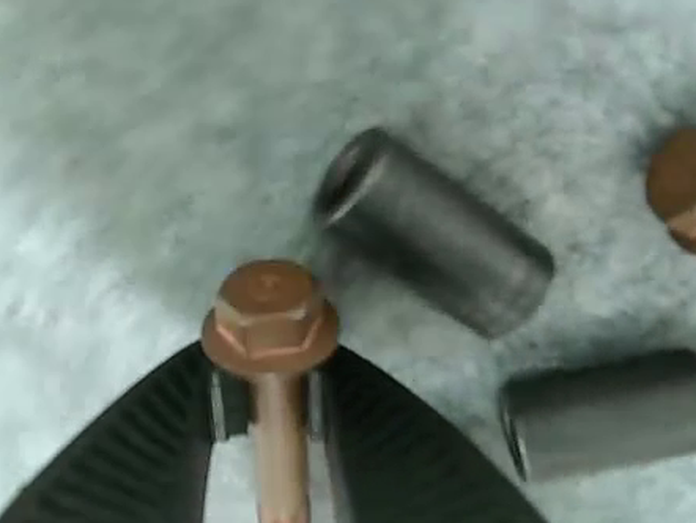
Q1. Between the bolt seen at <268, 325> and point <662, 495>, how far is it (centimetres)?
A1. Approx. 10.1 centimetres.

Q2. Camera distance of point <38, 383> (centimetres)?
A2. Approx. 13.1 centimetres.

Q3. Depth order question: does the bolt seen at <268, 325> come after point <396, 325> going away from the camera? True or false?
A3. False.

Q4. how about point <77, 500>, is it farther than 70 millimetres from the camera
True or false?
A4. True.

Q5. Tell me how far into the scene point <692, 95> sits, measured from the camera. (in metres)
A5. Approx. 0.112 metres.

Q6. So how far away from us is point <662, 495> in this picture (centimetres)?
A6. Approx. 15.4 centimetres.

